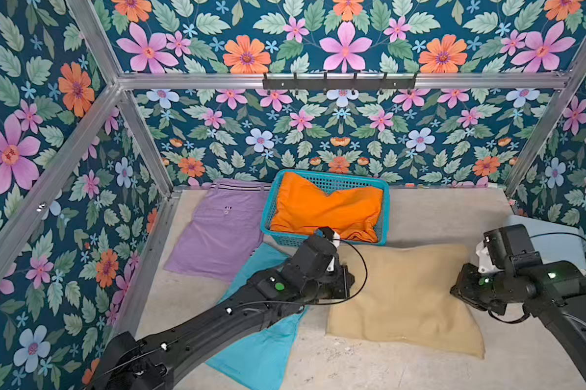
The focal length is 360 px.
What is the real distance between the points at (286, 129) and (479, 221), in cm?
67.4
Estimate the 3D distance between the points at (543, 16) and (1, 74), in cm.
113.3
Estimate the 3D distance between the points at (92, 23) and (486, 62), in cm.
96.4
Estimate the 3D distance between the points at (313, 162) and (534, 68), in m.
0.671
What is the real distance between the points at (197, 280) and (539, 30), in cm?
109.4
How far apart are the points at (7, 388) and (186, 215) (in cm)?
61.3
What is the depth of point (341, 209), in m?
1.109
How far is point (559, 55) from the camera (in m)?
0.916
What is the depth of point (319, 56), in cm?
91.6
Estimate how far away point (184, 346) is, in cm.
45.9
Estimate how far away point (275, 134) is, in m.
1.113
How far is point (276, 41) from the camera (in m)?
0.892
